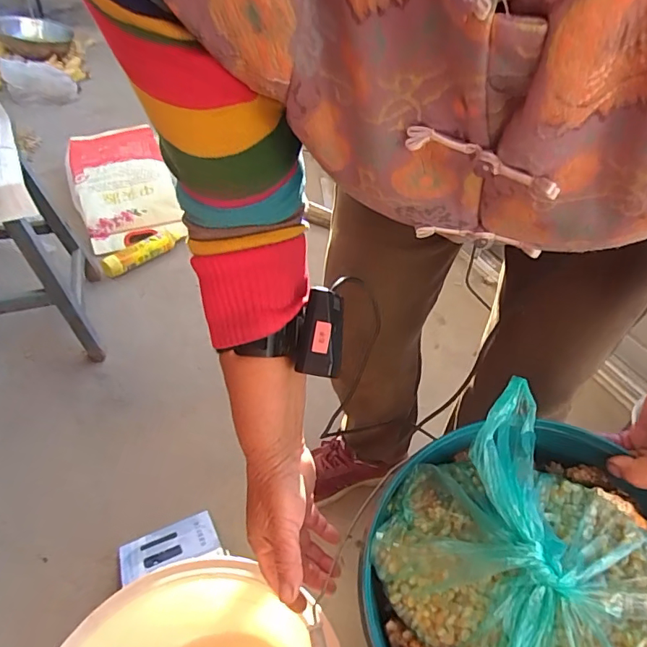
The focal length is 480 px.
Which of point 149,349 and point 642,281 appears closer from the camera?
point 642,281

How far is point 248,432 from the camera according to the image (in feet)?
1.26

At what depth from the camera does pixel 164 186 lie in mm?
1533

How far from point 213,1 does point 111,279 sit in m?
1.23

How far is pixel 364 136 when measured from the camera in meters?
0.27

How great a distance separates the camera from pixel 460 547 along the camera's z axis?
1.102ft

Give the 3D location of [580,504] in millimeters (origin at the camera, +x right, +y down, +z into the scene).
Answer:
(202, 143, 358)

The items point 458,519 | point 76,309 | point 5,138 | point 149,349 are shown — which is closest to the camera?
point 458,519

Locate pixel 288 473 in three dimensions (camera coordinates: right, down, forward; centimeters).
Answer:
(-2.8, 12.5, 38.7)

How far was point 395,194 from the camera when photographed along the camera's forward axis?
302 millimetres

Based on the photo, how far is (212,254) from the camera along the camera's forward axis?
0.38 m

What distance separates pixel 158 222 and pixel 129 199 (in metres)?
0.12

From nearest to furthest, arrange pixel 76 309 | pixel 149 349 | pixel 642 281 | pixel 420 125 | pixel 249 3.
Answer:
1. pixel 249 3
2. pixel 420 125
3. pixel 642 281
4. pixel 76 309
5. pixel 149 349

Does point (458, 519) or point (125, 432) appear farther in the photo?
point (125, 432)

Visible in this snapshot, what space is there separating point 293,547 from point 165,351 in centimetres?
90.5

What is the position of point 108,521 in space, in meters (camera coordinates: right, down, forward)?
(-0.399, 0.370, 0.875)

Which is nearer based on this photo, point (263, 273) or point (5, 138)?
point (263, 273)

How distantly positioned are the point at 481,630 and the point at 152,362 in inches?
39.30

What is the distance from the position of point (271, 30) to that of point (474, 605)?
1.249 feet

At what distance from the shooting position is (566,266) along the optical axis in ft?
1.42

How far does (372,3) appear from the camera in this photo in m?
0.20

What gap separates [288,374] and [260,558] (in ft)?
0.53

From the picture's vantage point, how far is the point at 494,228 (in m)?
0.31
